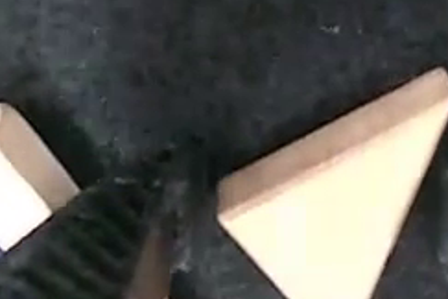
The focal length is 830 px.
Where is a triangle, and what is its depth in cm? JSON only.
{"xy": [316, 211], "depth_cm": 11.2}
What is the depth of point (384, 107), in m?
0.108
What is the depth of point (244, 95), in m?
0.110
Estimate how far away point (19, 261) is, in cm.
10.0
